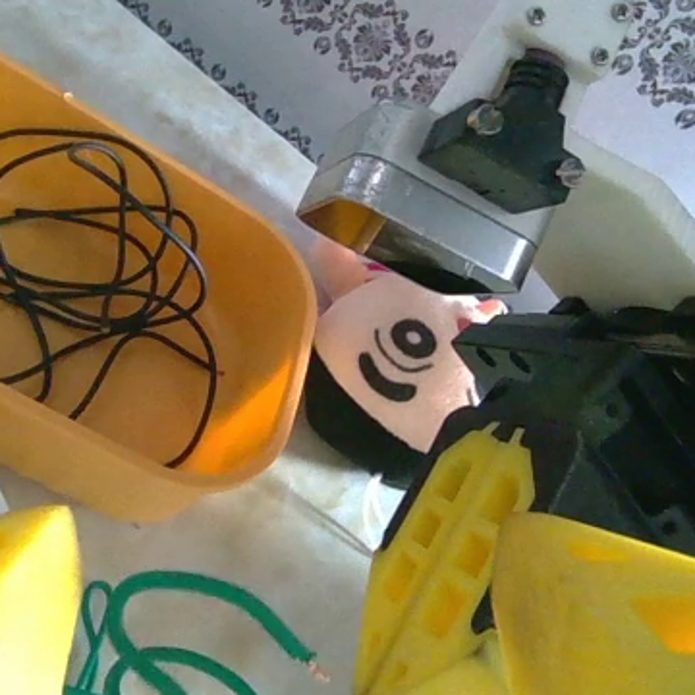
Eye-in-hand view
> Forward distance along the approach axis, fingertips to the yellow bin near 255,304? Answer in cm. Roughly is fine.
27
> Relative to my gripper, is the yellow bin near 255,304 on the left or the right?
left
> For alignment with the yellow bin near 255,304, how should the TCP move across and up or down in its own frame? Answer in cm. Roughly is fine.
left: 2; down: 11
